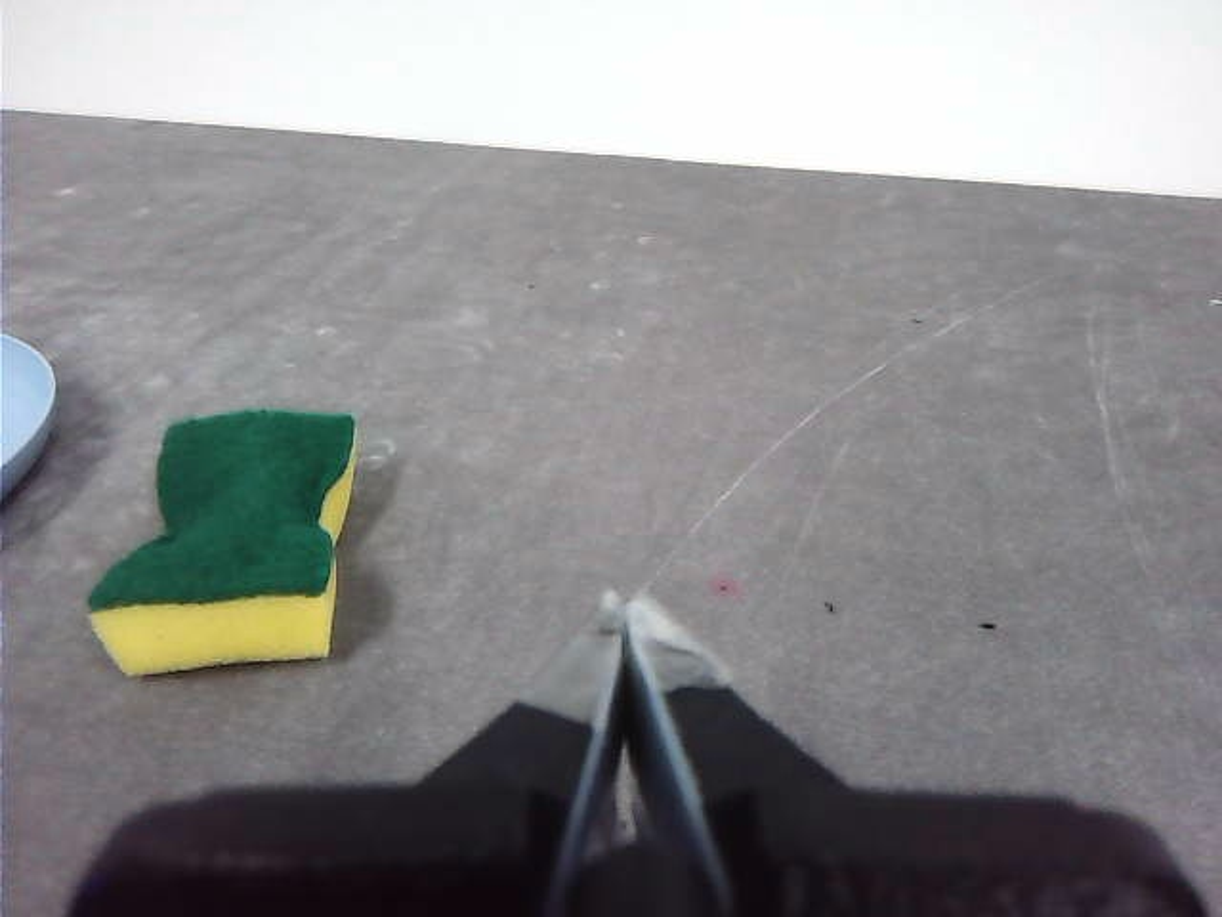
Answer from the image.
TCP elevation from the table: 11.7 centimetres
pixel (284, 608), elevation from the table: 3.0 centimetres
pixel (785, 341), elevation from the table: 0.0 centimetres
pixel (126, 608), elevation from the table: 3.3 centimetres
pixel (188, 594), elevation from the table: 3.5 centimetres
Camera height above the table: 21.5 centimetres
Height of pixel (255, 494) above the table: 3.8 centimetres
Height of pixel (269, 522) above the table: 3.8 centimetres
